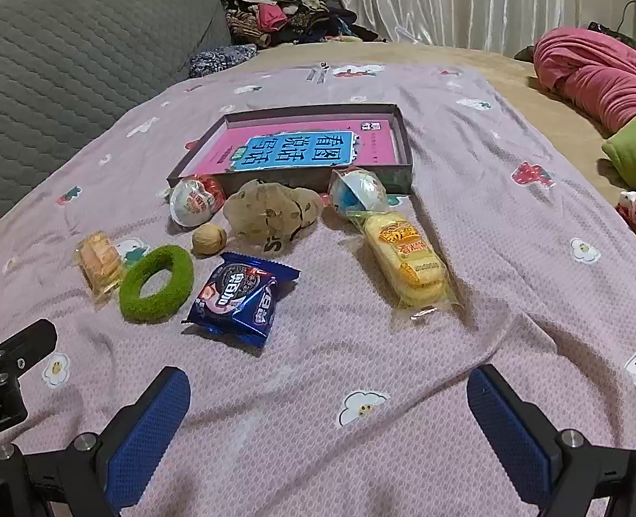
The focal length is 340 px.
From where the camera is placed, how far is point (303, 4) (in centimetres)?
161.5

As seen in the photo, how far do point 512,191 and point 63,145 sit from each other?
96.6 centimetres

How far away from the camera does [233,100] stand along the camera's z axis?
68.4 cm

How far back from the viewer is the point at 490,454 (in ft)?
0.489

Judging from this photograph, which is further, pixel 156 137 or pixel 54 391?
pixel 156 137

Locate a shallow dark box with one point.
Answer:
(402, 131)

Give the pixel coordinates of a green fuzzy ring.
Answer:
(156, 284)

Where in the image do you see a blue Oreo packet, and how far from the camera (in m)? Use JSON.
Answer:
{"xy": [240, 297], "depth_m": 0.225}

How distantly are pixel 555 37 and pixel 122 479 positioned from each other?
1.139 m

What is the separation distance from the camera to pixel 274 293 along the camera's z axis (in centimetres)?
24.0

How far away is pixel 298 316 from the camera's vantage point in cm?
23.5

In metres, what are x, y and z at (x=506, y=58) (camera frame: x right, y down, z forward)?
(0.896, -0.982, 1.210)

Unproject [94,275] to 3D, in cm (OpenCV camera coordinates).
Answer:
(-22.3, 1.4, 27.8)

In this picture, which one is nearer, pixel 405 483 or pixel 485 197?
pixel 405 483

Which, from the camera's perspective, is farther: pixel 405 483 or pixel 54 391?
pixel 54 391

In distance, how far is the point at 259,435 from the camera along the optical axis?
173 millimetres

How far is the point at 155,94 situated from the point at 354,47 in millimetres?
888

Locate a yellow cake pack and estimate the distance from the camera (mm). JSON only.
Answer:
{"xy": [406, 257], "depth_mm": 234}

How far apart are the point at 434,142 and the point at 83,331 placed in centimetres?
49.3

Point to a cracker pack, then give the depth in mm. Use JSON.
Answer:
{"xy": [99, 263], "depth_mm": 284}

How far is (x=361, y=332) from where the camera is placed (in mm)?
220

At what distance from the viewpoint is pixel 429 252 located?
23.7 cm

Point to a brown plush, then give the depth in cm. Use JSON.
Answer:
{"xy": [272, 211], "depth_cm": 27.6}
